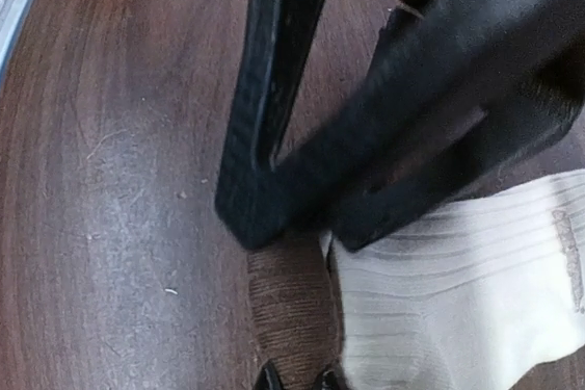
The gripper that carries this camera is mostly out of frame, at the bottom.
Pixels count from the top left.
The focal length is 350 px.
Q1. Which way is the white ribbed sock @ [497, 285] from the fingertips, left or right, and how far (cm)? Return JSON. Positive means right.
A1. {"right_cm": 7.5}

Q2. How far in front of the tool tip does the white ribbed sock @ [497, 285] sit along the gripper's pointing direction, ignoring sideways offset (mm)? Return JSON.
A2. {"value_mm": 28}

